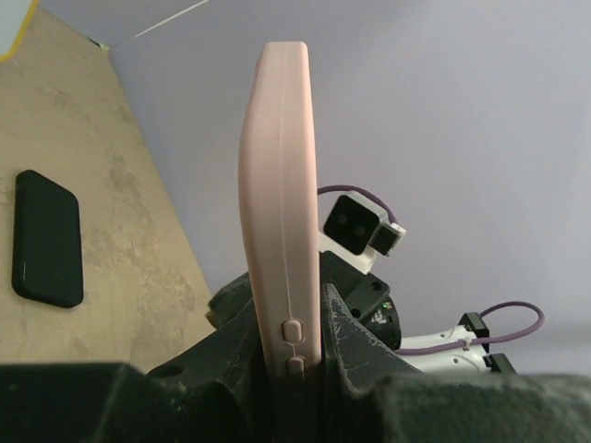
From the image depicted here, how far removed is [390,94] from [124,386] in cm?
81.5

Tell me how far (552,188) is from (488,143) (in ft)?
0.495

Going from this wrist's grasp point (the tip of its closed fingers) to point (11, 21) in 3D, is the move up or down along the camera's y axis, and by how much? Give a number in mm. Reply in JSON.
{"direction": "up", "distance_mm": 239}

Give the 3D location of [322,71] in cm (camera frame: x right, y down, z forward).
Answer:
(5.6, -30.1, 79.6)

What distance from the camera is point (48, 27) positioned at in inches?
25.44

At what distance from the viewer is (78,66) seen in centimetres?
67.9

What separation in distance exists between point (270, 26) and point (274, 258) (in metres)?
0.842

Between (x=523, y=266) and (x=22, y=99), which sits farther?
(x=523, y=266)

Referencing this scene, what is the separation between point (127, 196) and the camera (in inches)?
25.66

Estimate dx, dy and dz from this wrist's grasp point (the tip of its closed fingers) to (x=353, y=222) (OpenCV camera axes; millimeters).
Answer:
(46, -25, 177)

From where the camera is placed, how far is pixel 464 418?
30 millimetres

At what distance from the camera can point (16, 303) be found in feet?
1.226

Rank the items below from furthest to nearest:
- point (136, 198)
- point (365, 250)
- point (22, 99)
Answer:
point (136, 198)
point (22, 99)
point (365, 250)

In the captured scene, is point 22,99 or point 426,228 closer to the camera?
point 22,99

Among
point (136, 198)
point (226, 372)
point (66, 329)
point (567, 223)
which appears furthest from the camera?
point (567, 223)

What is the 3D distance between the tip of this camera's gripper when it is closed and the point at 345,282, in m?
0.149

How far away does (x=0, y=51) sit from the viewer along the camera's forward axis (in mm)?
446

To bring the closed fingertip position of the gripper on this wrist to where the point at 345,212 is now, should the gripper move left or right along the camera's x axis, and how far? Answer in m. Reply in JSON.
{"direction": "right", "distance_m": 0.040}

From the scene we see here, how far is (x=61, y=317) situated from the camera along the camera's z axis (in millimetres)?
416

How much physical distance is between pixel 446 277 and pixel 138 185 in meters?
0.599

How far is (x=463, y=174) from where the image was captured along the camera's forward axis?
760 millimetres

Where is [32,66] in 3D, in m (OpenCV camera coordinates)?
(-0.356, -0.210, 0.560)

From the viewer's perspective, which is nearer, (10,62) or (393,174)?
(10,62)

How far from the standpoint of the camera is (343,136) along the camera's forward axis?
0.791 meters

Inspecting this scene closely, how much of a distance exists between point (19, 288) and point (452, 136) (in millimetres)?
718

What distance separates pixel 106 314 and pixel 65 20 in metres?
0.555

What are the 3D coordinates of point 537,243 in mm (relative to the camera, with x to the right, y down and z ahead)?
(474, 42, 742)
